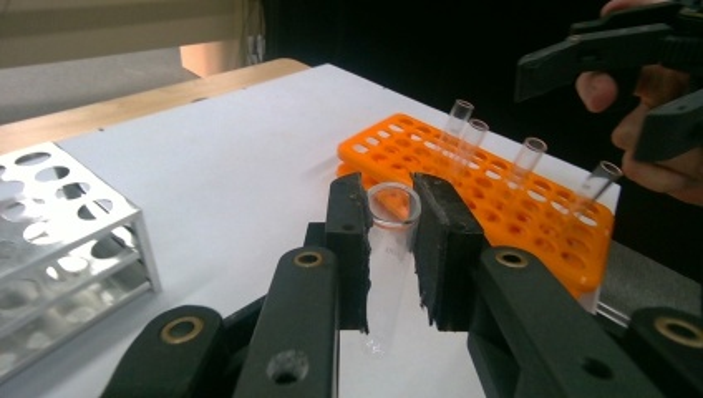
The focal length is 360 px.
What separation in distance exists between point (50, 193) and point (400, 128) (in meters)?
0.31

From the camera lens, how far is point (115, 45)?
1.41m

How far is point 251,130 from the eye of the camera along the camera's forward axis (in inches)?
17.30

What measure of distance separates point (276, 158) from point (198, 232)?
0.440ft

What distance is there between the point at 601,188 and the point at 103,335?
0.35 metres

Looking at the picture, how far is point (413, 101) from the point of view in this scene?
1.893ft

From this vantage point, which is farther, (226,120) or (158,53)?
(158,53)

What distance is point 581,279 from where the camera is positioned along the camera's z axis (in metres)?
0.26

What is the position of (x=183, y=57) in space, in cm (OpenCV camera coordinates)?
(-101.9, -86.0, 217.2)

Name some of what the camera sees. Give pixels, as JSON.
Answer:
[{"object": "clear test tube", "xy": [387, 249]}]

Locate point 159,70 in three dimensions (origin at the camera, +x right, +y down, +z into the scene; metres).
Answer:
(-1.130, -0.760, 2.114)

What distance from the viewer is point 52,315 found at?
0.20 m

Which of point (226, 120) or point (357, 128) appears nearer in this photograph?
point (226, 120)

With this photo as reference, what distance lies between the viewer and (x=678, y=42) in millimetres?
189

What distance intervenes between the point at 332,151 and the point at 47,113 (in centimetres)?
180.5

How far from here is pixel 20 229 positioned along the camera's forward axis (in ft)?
0.60

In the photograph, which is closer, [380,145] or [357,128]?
[380,145]

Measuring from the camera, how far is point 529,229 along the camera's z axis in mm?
293
